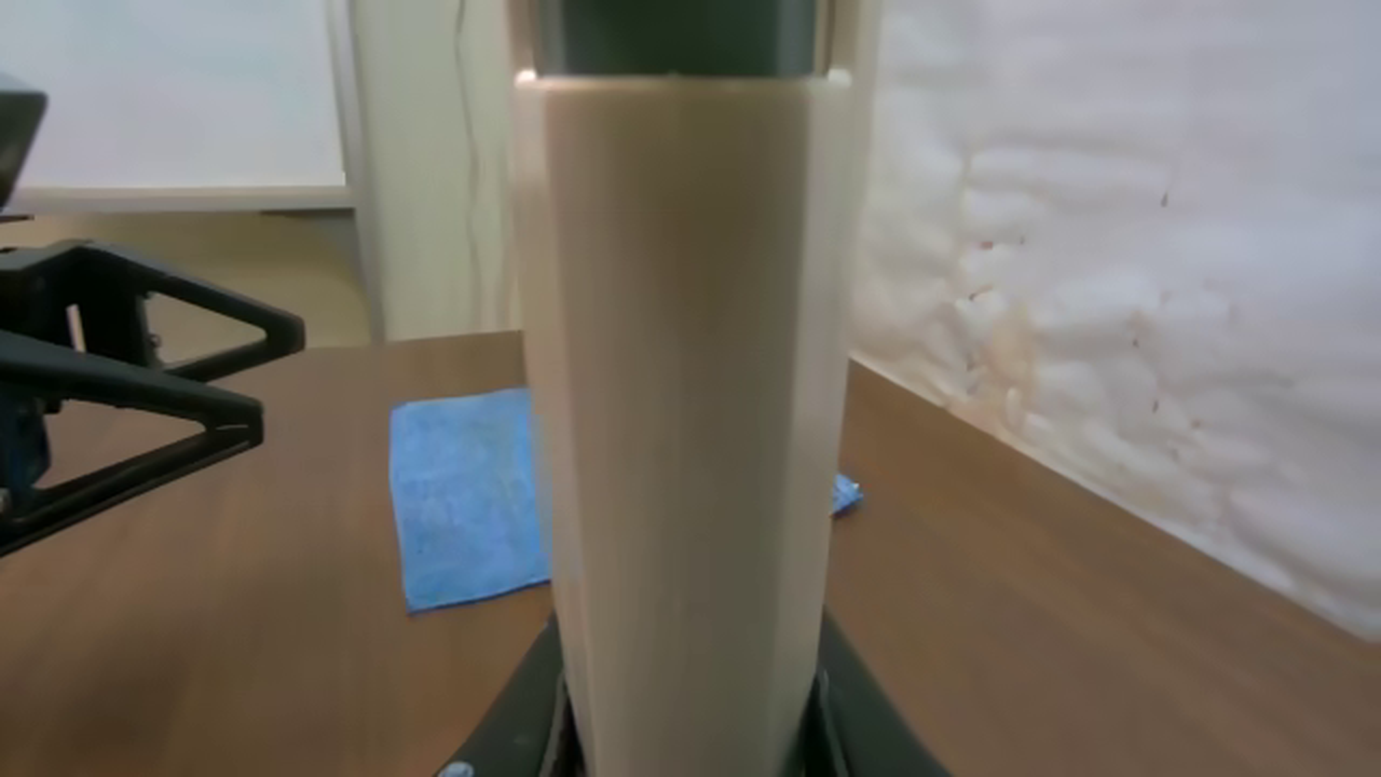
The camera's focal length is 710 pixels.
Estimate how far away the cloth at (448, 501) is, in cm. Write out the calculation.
Physical size ≈ 9.4 cm
Endpoints: (396, 508), (533, 492)
Size in the image = √((533 - 396)² + (508 - 492)²) = 138 px
Distance = focal length × physical size / size in the image = 710 × 9.4 / 138 = 48.4 cm
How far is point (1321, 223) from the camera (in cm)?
39.6
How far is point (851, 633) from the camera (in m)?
0.387
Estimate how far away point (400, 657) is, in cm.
35.9
